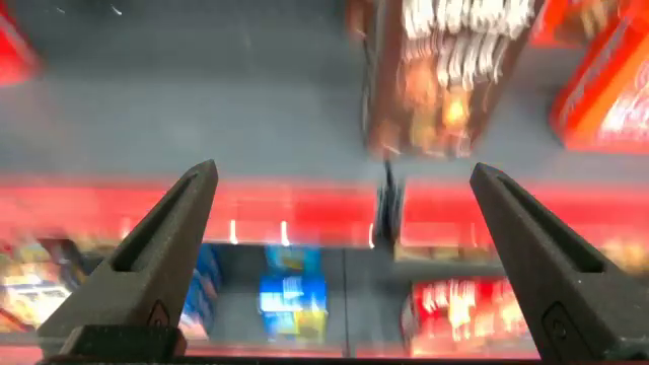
1. I need the actual distance from the brown box located at (437, 81) to point (335, 133), not the on-screen one. Measure in centimeters.
9.7
2. please estimate depth for the brown box located at (437, 81)
Measure in centimeters.
21.5
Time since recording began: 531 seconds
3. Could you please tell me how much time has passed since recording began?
531 seconds have passed since recording began.
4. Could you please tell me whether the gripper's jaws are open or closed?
The gripper's jaws are open.
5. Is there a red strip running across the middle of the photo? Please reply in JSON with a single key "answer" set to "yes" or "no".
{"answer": "yes"}
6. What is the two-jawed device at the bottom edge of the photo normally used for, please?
It is normally used for grasping and holding objects.
